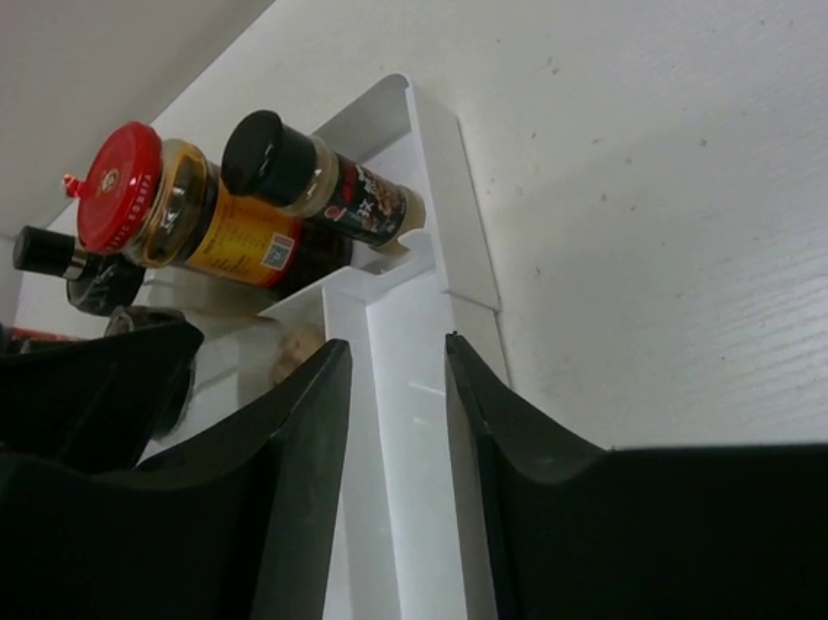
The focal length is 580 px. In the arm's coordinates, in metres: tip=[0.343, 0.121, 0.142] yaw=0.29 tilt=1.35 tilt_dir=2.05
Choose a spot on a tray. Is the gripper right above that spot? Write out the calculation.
Tray: at (435, 197)
Where the gripper would land: (598, 409)
Error right in the picture ≈ -0.045 m
Error up in the picture ≈ 0.098 m
Picture right, in the arm's axes = (cos(yaw), sin(yaw)) = (cos(0.29), sin(0.29)) = (0.958, 0.286)
Picture up, in the arm's axes = (-sin(yaw), cos(yaw)) = (-0.286, 0.958)
Move = error right × picture right + error up × picture up = -0.045 × (0.958, 0.286) + 0.098 × (-0.286, 0.958) = (-0.071, 0.081) m
New position = tip + move = (0.343, 0.121) + (-0.071, 0.081) = (0.272, 0.202) m
Distance to move = √((-0.071)² + 0.081²) = 0.108 m
Lined up (within 0.02 m)? 0.108 ≥ 0.02, so no
